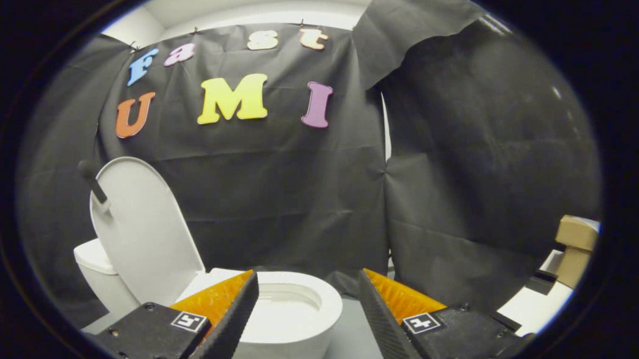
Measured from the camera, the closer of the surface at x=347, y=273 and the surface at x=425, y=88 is the surface at x=425, y=88.
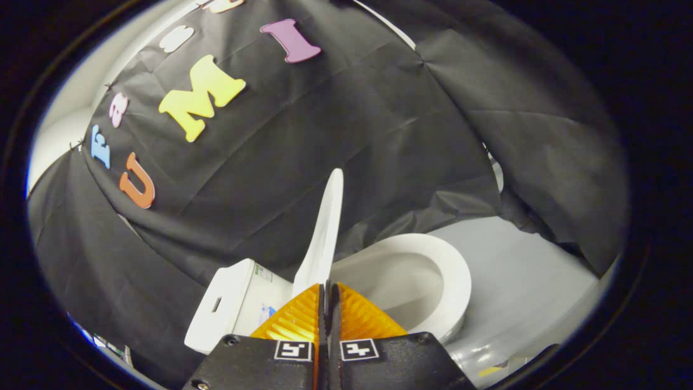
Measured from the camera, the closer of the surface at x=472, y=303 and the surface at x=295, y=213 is the surface at x=472, y=303.
